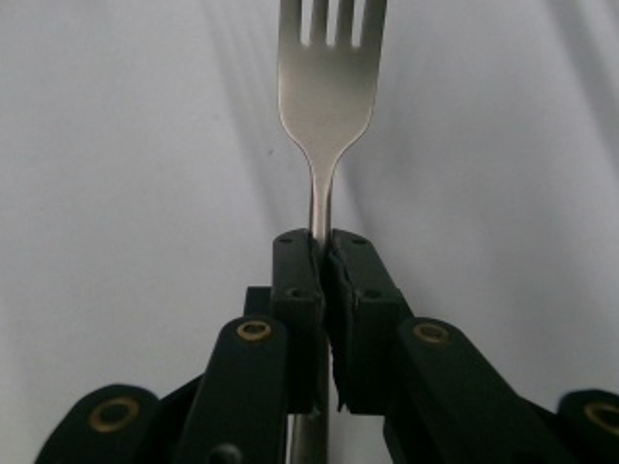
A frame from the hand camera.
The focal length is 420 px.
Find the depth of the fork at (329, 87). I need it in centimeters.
8.3 cm.

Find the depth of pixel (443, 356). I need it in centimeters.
6.4 cm.

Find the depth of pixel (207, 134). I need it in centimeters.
13.6 cm.

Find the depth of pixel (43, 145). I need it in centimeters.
13.5 cm.

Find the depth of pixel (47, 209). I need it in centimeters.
13.3 cm.

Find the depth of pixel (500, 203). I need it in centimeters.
13.5 cm.

